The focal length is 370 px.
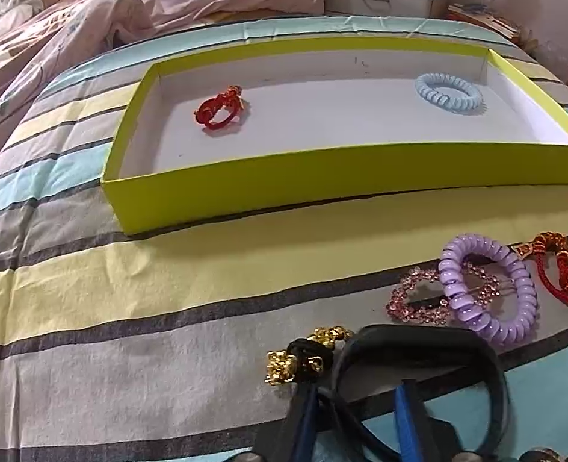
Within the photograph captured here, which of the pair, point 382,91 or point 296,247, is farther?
point 382,91

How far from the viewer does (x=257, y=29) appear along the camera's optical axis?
1.207 feet

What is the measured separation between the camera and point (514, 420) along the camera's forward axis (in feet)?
0.336

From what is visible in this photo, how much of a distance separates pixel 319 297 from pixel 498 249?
8.4 centimetres

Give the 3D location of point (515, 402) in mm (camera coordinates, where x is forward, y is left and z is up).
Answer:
(107, -85, -62)

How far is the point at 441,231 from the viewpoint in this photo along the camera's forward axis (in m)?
0.166

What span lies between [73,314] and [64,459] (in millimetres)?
64

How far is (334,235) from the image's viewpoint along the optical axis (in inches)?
6.58

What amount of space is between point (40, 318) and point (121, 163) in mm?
87

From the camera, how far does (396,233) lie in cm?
16.6

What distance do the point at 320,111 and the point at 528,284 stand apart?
0.165 m

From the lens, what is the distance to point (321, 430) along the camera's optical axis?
0.360ft

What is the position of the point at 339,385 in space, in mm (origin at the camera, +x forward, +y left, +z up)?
(118, -18, -53)

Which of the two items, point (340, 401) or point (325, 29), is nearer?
point (340, 401)

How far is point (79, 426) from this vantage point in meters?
0.114

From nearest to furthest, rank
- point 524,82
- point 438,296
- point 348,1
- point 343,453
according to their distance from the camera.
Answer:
1. point 343,453
2. point 438,296
3. point 524,82
4. point 348,1

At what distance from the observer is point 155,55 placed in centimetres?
35.0

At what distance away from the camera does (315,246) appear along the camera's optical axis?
164 mm

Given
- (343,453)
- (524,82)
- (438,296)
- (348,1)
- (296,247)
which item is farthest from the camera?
(348,1)

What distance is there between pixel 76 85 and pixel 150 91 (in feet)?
0.552

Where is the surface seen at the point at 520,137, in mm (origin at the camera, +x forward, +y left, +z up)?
(220, -163, 75)

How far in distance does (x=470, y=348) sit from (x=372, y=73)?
23.4 centimetres

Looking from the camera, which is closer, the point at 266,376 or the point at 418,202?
the point at 266,376
